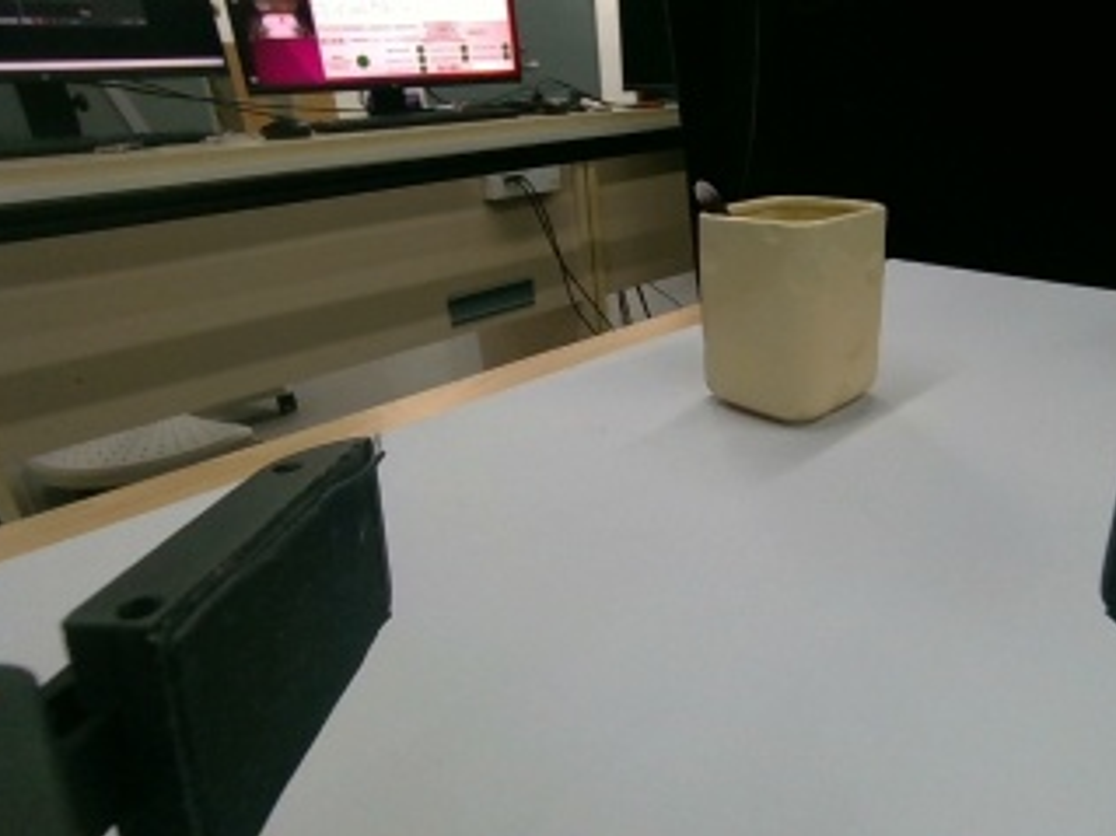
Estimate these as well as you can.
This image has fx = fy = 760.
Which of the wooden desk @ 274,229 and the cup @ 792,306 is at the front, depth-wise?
Pretty sure it's the cup.
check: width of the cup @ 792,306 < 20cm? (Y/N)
Y
